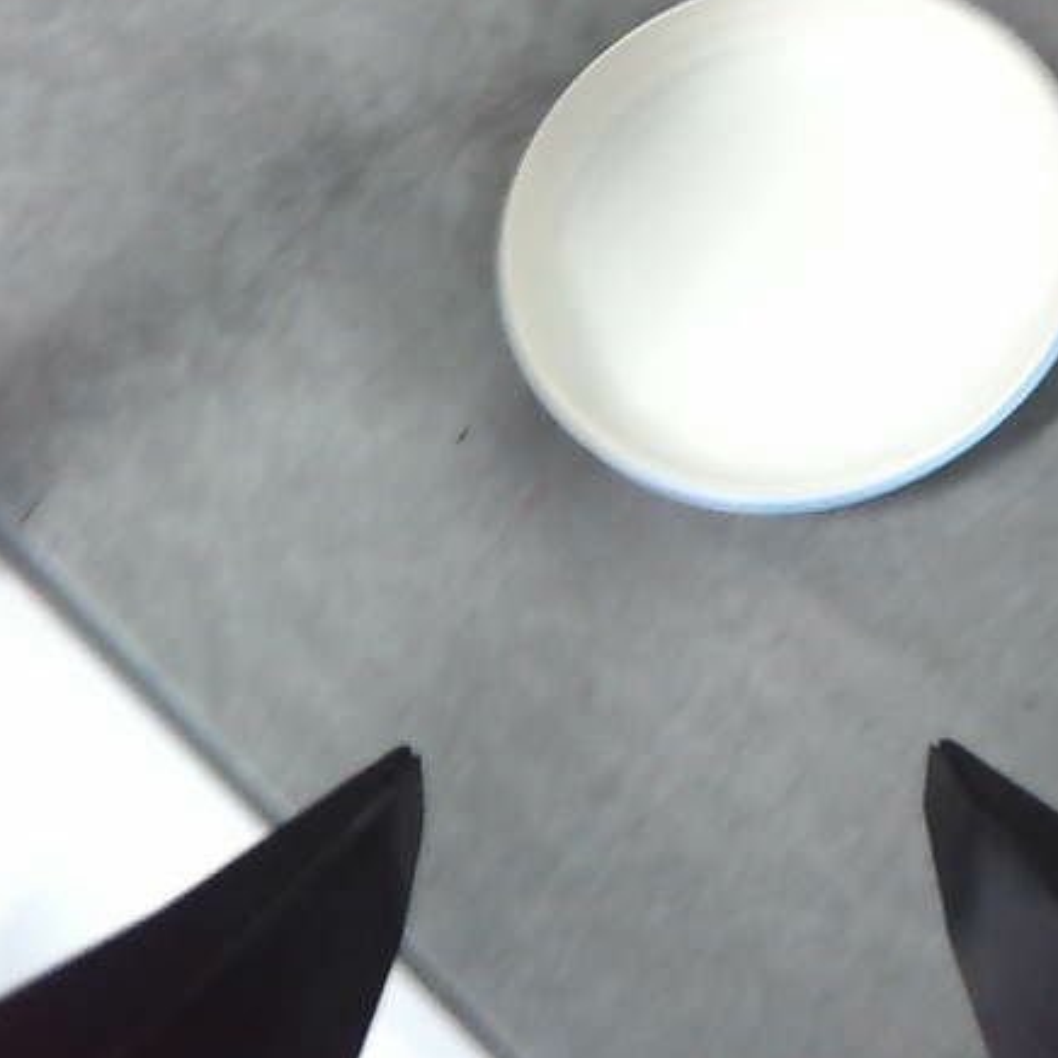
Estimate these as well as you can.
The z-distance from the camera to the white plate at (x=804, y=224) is 402 mm.
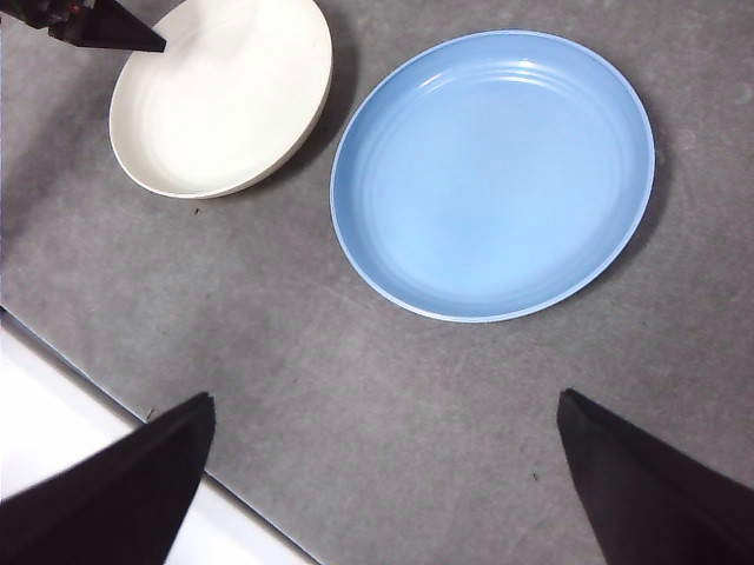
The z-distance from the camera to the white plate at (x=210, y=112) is 437 mm.
